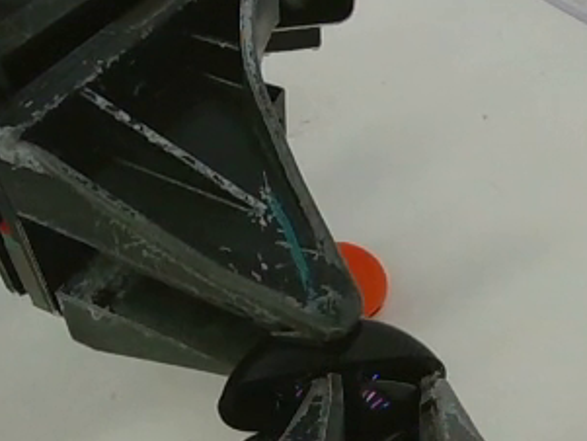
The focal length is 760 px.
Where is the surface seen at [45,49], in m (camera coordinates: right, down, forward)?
(-0.055, -0.038, 0.184)

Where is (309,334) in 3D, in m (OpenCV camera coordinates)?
(0.003, 0.023, 0.150)

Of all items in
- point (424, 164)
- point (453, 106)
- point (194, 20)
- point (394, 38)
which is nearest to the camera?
point (194, 20)

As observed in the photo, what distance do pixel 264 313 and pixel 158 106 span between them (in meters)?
0.063

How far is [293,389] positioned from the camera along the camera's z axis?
0.148 metres

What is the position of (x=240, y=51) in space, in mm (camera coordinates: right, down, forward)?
(-12, -40, 192)

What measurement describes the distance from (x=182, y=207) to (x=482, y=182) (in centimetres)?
30.1

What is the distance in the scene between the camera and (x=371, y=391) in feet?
0.475

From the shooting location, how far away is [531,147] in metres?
0.457

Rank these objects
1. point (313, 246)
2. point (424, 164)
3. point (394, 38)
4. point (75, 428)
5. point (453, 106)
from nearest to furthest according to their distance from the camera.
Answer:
point (313, 246), point (75, 428), point (424, 164), point (453, 106), point (394, 38)

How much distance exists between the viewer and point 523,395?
330 millimetres

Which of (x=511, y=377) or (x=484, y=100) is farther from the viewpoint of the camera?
(x=484, y=100)

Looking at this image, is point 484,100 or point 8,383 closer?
point 8,383

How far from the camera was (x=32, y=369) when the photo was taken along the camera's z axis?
353 millimetres

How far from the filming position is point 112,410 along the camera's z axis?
1.100 ft

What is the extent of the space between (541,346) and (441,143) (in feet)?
0.515

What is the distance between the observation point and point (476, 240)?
402mm

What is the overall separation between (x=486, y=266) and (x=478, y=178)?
6.9 centimetres

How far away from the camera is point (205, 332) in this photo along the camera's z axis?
7.03 inches

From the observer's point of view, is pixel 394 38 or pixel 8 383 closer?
pixel 8 383

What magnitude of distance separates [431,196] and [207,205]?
27.9 centimetres

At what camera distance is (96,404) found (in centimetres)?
33.8

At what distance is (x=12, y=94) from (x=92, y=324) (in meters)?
0.056
